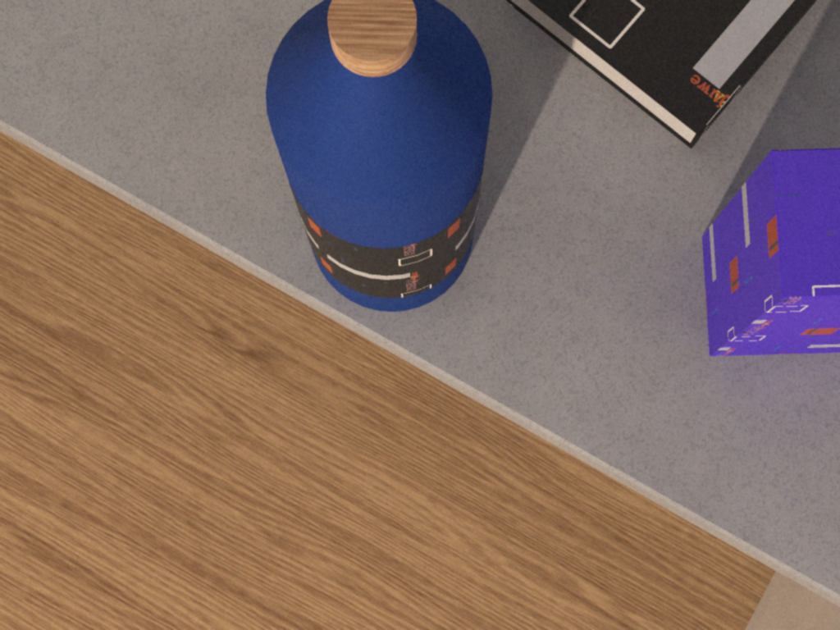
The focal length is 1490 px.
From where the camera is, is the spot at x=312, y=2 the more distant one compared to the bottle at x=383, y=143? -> yes
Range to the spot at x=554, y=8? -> approx. 80.3 cm
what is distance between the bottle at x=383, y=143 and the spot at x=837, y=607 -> approx. 72.0 cm
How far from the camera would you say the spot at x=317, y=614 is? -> approx. 138.1 cm
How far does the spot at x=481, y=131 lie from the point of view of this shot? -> approx. 57.2 cm
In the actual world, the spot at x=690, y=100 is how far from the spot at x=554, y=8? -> approx. 8.8 cm
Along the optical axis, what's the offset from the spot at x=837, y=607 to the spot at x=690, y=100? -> approx. -32.8 cm
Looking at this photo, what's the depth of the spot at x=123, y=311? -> approx. 143.2 cm
